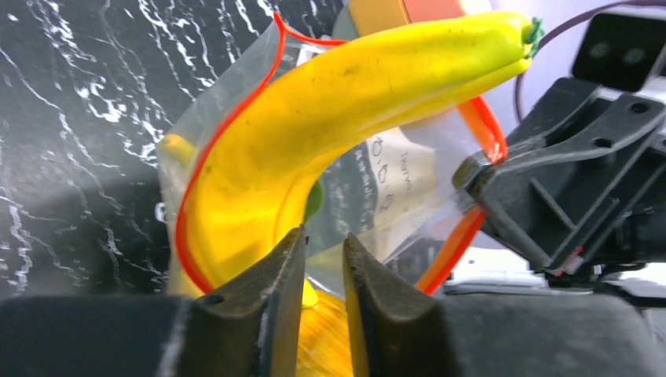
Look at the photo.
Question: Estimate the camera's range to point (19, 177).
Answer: About 27.7 cm

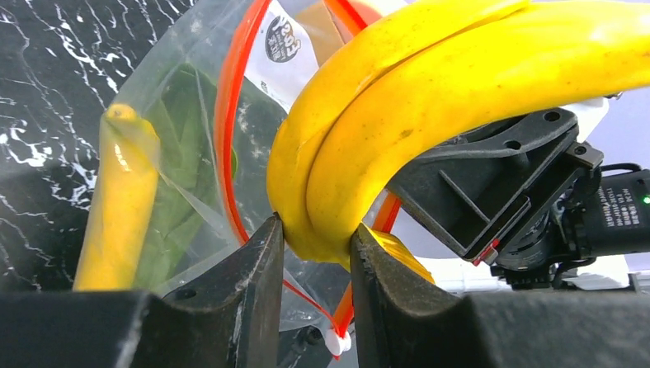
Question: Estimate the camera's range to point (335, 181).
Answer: About 11.4 cm

